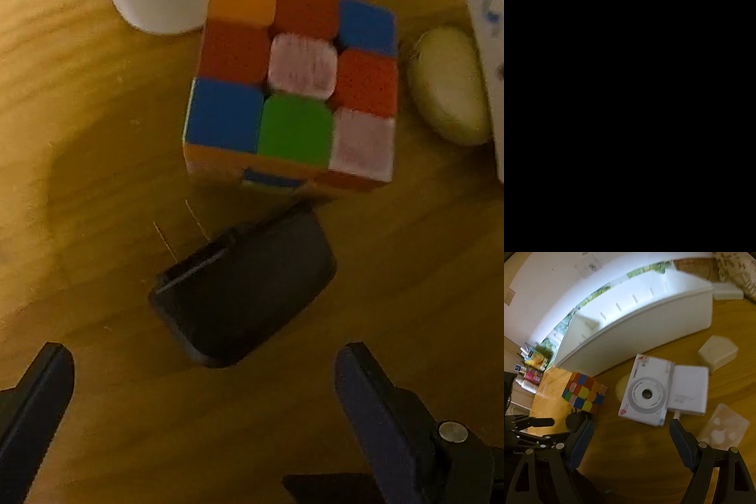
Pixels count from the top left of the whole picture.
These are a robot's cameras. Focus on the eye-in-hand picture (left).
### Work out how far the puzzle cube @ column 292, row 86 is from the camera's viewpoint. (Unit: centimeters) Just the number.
10.4

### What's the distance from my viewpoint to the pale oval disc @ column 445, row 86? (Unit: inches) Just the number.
5.9

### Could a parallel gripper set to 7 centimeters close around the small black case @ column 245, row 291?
yes

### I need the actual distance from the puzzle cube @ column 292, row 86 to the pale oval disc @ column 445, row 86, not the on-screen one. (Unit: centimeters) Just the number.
9.8

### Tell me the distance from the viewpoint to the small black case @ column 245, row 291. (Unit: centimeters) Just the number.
13.7

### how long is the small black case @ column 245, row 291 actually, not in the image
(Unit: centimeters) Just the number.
6.5

